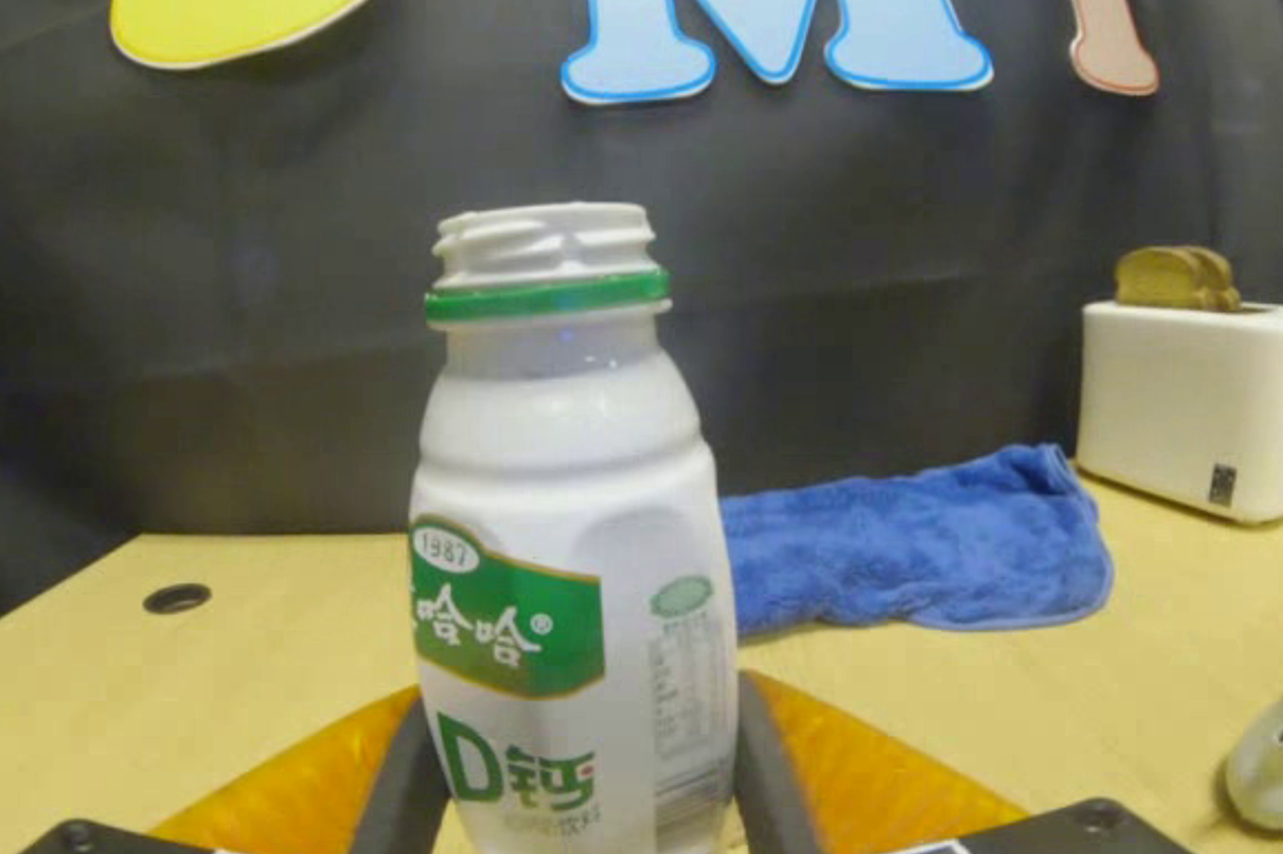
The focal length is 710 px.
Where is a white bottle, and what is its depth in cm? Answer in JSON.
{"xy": [573, 593], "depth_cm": 9.2}
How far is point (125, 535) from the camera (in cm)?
57.6
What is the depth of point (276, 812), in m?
0.083
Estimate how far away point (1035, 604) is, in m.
0.323
